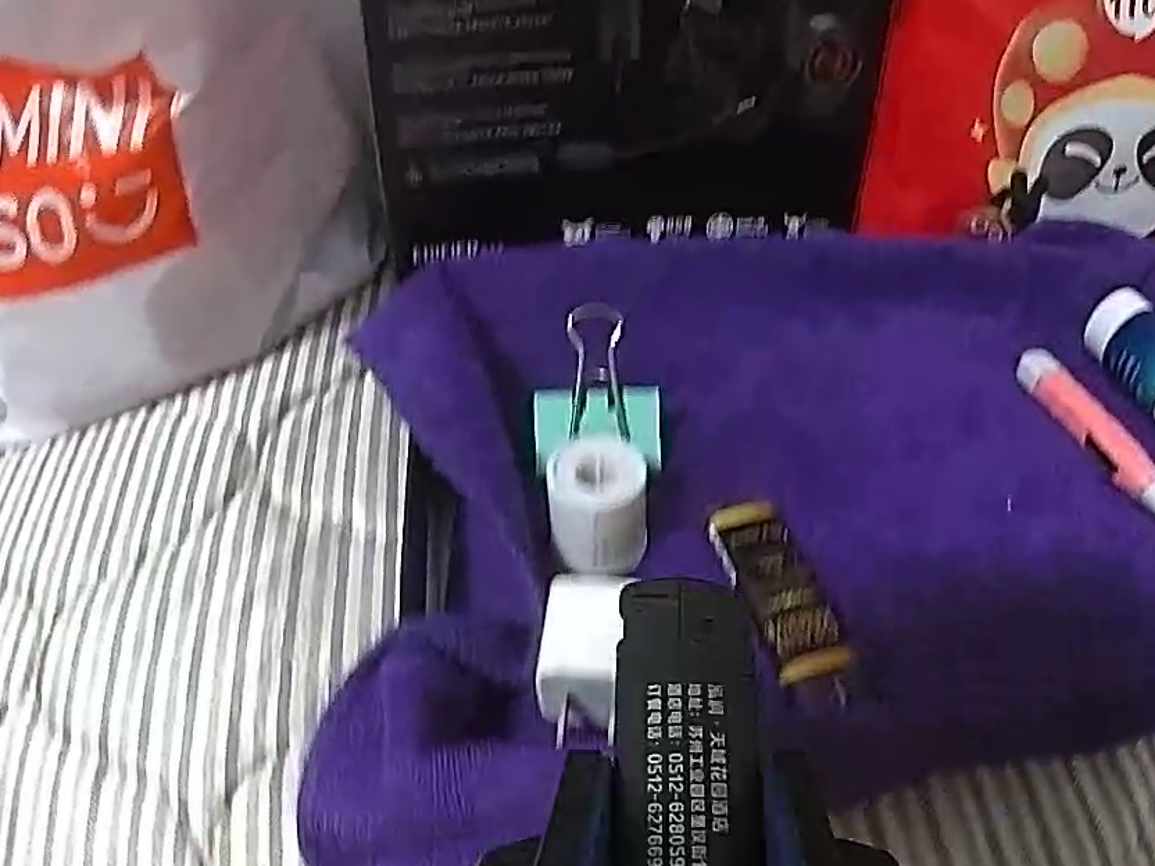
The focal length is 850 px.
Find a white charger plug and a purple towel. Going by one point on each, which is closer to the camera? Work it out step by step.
White charger plug: pixel (580, 658), depth ≈ 20.6 cm
Purple towel: pixel (907, 457), depth ≈ 29.3 cm
Comparison: 20.6 < 29.3
Closer to the camera: white charger plug
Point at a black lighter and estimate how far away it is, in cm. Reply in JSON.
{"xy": [685, 818], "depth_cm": 11.5}
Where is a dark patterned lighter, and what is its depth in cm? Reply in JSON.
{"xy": [782, 596], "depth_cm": 24.0}
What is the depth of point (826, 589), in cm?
25.5
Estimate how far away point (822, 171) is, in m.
0.343
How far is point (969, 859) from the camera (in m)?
0.208
